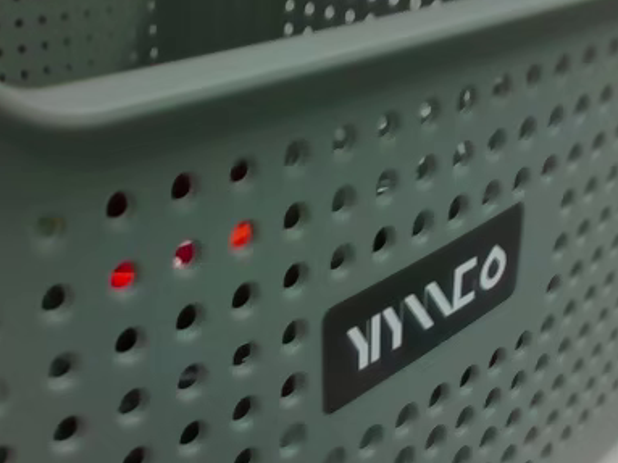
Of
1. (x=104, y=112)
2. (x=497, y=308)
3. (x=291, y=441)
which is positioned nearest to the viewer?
(x=104, y=112)

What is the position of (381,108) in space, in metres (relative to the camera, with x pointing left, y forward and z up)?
(-0.011, 0.154, 0.019)

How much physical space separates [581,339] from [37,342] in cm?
16.0

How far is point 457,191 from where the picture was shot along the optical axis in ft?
0.59

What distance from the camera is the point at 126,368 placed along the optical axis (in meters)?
0.14

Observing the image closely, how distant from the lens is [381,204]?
0.16 metres

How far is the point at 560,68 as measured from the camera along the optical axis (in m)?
0.19

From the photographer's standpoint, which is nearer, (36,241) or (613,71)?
(36,241)

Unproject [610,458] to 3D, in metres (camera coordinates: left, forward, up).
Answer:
(-0.093, 0.313, -0.071)

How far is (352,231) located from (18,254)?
0.06 meters

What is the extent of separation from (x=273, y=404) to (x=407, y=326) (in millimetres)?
33

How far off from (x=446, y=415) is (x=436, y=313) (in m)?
0.03

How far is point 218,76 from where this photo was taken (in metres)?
0.12

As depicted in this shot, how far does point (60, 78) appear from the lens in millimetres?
398

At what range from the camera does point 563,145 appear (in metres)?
0.20

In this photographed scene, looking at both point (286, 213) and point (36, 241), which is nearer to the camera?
point (36, 241)

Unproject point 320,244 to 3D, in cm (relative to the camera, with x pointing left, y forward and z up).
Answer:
(-0.2, 15.6, -0.2)

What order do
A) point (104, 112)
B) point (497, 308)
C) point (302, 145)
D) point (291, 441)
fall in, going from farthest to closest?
1. point (497, 308)
2. point (291, 441)
3. point (302, 145)
4. point (104, 112)

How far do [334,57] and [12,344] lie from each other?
0.06 metres

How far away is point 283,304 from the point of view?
0.15 meters

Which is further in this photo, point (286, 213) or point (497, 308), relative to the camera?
point (497, 308)

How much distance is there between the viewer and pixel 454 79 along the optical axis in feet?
0.55

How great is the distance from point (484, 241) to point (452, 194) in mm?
18
